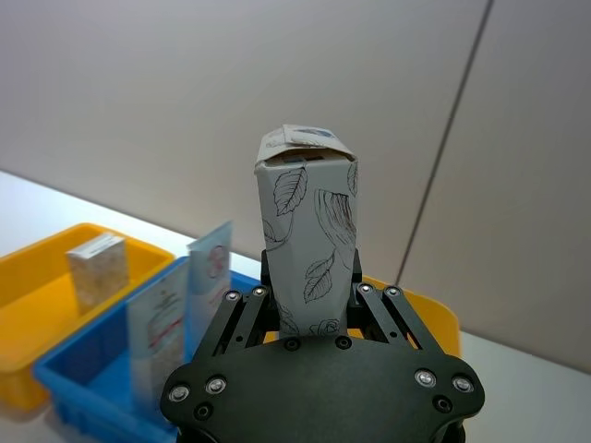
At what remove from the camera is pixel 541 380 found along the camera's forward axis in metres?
0.516

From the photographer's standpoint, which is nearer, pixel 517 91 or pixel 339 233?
pixel 339 233

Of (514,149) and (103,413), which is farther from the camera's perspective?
(514,149)

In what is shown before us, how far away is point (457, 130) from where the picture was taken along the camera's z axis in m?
0.468

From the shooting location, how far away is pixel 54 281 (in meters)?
0.535

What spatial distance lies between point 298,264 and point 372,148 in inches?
16.61

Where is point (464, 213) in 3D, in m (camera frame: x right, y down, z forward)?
(0.236, -0.009, 0.511)

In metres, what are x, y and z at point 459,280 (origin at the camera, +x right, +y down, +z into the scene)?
(0.250, 0.093, 0.557)

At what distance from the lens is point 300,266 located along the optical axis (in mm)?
129

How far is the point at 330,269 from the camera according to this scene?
0.429 feet

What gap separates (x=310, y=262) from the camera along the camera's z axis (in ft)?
0.423

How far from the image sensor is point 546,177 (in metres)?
0.453

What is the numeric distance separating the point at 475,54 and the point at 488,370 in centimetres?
42.7

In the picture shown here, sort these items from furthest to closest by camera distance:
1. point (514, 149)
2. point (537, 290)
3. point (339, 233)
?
point (537, 290)
point (514, 149)
point (339, 233)

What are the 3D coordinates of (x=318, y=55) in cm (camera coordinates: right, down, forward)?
(2.9, -22.5, 49.5)

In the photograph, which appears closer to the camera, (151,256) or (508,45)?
(508,45)

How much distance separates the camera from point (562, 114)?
16.50 inches

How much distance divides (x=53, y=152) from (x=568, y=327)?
3.257 feet

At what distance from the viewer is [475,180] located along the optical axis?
486mm

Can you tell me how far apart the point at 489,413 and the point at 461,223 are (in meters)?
0.249

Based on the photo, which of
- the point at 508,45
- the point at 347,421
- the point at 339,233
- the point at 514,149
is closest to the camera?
the point at 347,421

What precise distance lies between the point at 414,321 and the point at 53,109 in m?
0.825

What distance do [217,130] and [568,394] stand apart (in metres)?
0.653
